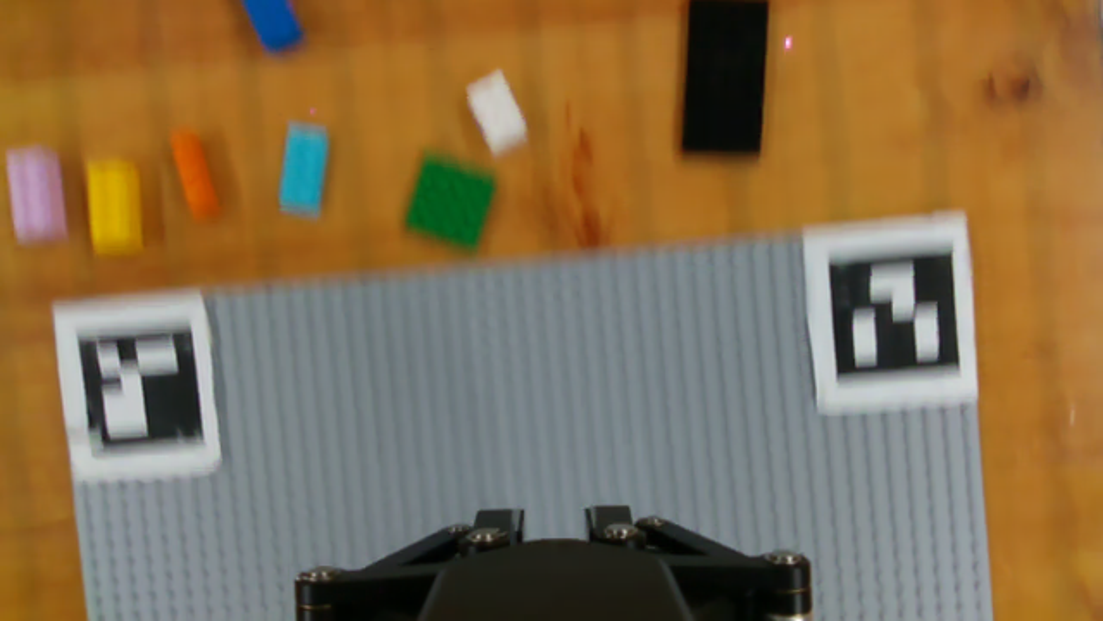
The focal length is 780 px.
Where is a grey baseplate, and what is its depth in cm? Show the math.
Position in the image: (557, 387)
Opposite edges: (223, 429), (978, 429)
Apparent size = 978 - 223 = 755 px
Physical size ≈ 31.4 cm
Depth = focal length · physical size / apparent size = 780 · 31.4 / 755 = 32.4 cm
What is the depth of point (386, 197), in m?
0.327
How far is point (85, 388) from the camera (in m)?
0.332
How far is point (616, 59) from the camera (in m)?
0.321
